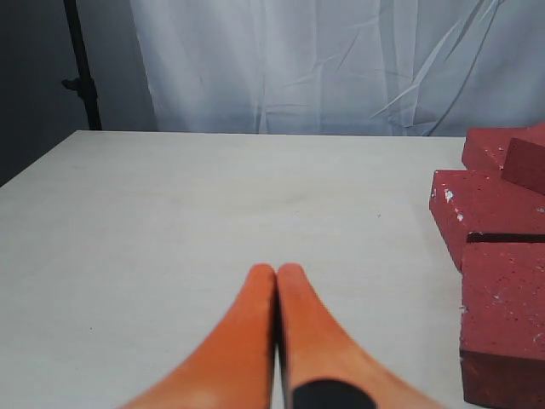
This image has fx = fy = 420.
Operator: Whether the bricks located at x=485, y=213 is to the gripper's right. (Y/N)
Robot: Y
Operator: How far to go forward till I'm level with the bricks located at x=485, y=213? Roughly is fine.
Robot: 0.26 metres
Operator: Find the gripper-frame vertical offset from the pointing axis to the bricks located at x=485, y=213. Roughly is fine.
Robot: 0.09 metres down
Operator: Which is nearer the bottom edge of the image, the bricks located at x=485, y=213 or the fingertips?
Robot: the fingertips
